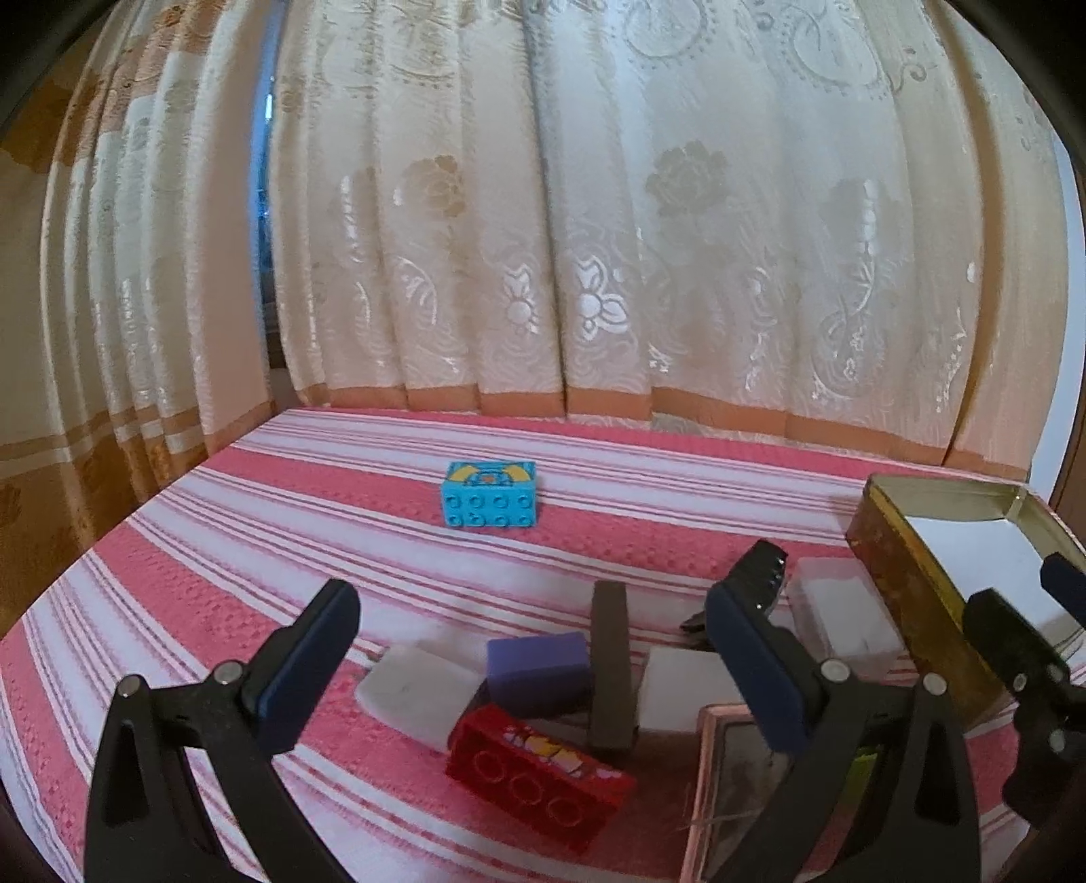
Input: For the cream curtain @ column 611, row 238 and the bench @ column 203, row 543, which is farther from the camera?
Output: The cream curtain.
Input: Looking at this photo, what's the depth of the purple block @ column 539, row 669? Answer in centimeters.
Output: Somewhere near 14.3 cm.
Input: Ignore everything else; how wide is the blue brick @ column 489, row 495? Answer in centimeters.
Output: Something like 6.5 cm.
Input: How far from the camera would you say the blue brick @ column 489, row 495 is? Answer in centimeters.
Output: 27.5 cm or so.
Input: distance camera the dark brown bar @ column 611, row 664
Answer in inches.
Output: Estimated at 6.2 in.
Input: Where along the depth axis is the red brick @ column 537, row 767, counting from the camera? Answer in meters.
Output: Around 0.109 m.
